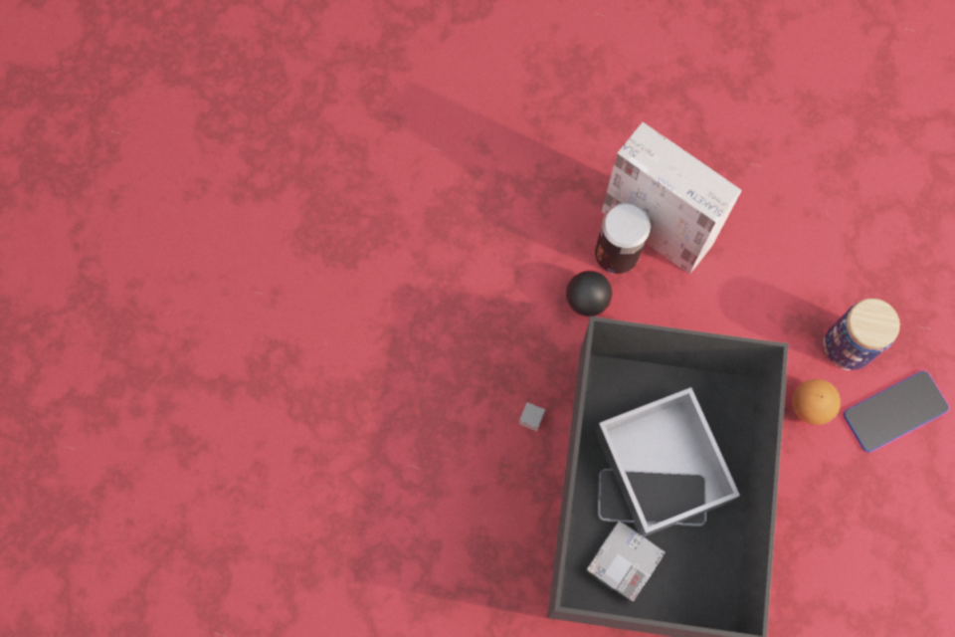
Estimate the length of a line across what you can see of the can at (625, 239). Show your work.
Actual size ≈ 6.3 cm
Endpoints: (599, 230), (642, 246)
Apparent size = √((642 − 599)² + (246 − 230)²) = 46 px
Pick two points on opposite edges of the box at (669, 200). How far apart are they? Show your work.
Actual size ≈ 16.8 cm
Endpoints: (614, 162), (717, 233)
Apparent size = √((717 − 614)² + (233 − 162)²) = 125 px
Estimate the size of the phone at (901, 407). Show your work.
Actual size ≈ 14.2 cm
Endpoints: (853, 433), (938, 389)
Apparent size = √((938 − 853)² + (433 − 389)²) = 96 px
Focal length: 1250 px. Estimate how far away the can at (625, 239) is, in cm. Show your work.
Depth = focal length × actual size ÷ apparent size = 1250 × 6.3 ÷ 46 = 171.2 cm
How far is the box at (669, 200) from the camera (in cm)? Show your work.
Depth = focal length × actual size ÷ apparent size = 1250 × 16.8 ÷ 125 = 168.0 cm
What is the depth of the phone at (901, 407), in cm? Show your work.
Depth = focal length × actual size ÷ apparent size = 1250 × 14.2 ÷ 96 = 184.9 cm
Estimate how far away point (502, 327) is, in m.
1.807
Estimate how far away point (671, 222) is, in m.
1.722
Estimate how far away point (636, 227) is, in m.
1.722
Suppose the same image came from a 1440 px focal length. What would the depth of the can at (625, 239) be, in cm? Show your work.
Depth = focal length × actual size ÷ apparent size = 1440 × 6.3 ÷ 46 = 197.2 cm
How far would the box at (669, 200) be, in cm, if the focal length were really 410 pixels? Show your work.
Depth = focal length × actual size ÷ apparent size = 410 × 16.8 ÷ 125 = 55.1 cm
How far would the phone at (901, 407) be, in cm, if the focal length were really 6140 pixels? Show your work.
Depth = focal length × actual size ÷ apparent size = 6140 × 14.2 ÷ 96 = 908.2 cm
